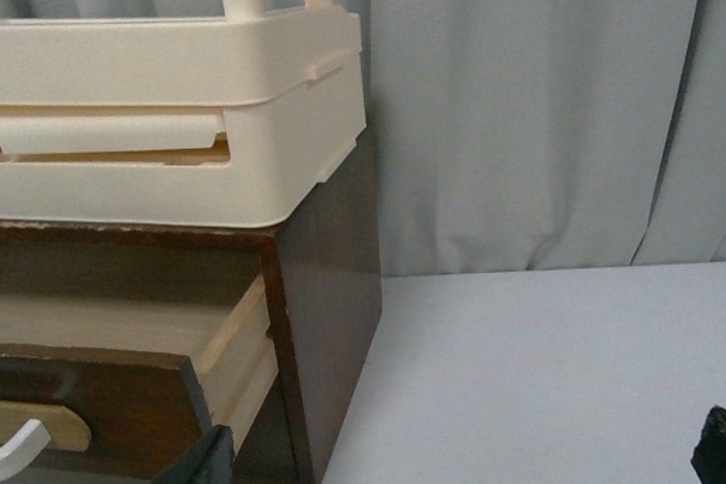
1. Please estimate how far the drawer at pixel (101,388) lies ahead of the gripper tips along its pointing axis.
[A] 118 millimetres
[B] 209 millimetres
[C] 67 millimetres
[A] 118 millimetres
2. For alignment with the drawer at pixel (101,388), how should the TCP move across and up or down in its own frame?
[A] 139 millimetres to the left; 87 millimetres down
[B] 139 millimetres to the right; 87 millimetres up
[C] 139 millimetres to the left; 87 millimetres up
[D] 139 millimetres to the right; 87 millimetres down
[A] 139 millimetres to the left; 87 millimetres down
